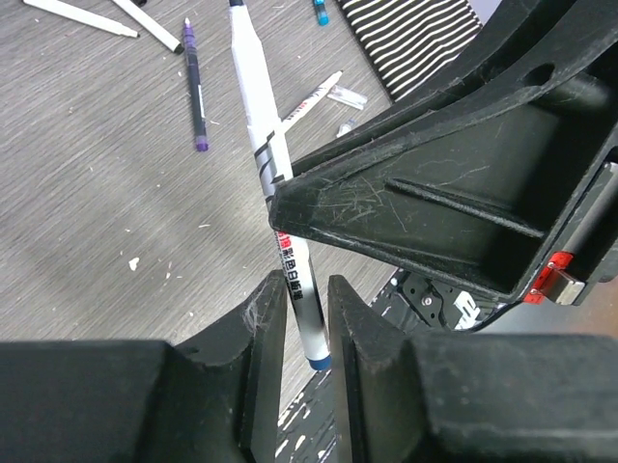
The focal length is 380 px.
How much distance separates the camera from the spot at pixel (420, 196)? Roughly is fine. Around 0.11 metres.
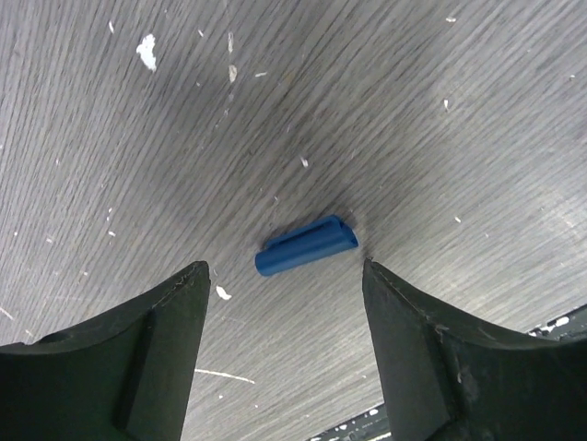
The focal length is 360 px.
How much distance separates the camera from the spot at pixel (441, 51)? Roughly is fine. Around 0.11 metres.
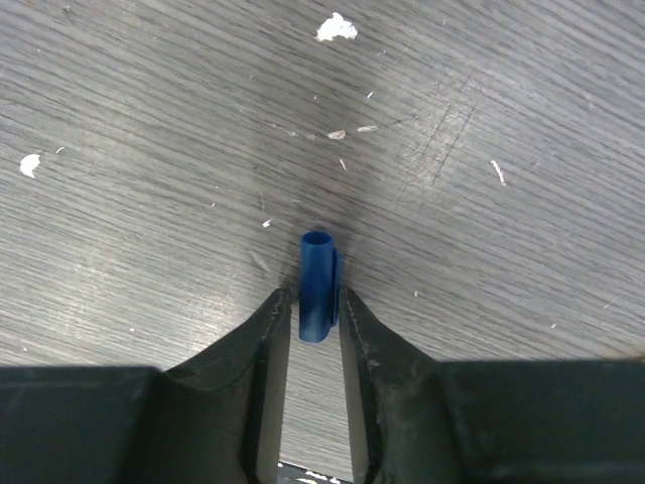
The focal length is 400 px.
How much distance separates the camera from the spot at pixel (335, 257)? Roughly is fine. Around 0.14 metres.
